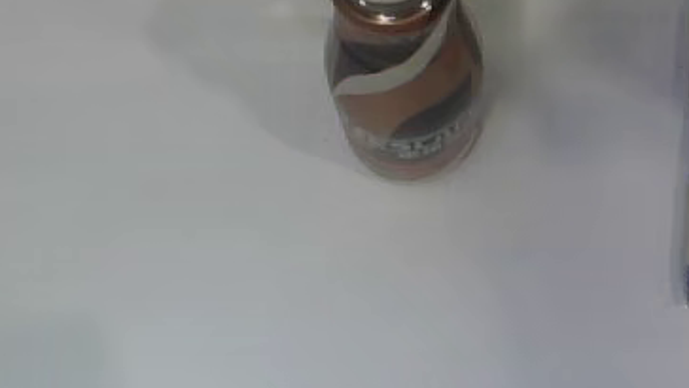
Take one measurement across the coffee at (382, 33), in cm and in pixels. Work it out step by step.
Real size ≈ 5.1 cm
Endpoints: (328, 33), (476, 33)
Size in the image = 476 - 328 = 148 px
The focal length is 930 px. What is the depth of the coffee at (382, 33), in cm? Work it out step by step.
Distance from the camera = focal length * real size / size in the image = 930 * 5.1 / 148 = 32.0 cm
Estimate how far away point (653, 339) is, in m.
0.385
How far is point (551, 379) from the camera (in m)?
0.386
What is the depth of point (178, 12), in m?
0.421
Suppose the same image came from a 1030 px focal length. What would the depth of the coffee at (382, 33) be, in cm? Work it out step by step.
Distance from the camera = focal length * real size / size in the image = 1030 * 5.1 / 148 = 35.5 cm
